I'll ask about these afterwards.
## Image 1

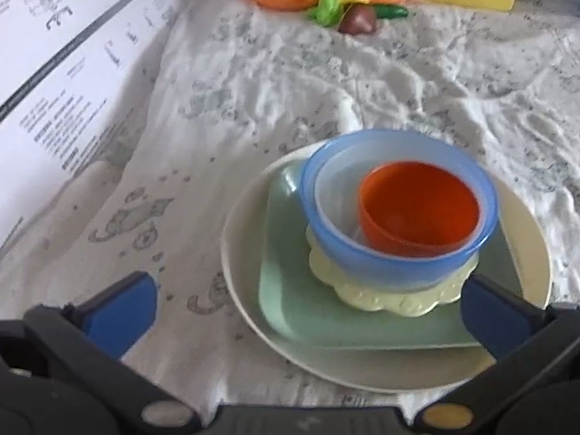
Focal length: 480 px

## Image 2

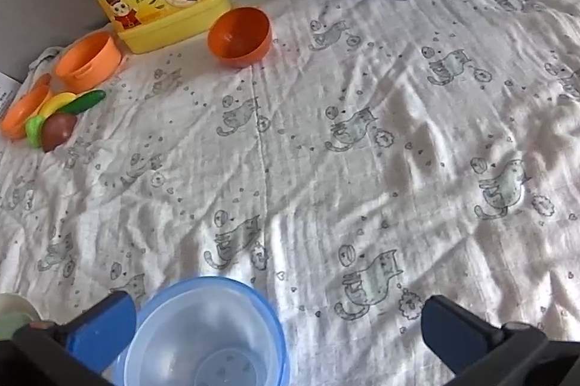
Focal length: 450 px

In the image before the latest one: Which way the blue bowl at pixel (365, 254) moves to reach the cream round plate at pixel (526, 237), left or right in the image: right.
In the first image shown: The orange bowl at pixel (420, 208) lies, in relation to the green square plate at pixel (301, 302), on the right side of it in the image.
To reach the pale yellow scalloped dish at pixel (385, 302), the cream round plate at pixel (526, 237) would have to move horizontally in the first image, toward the left.
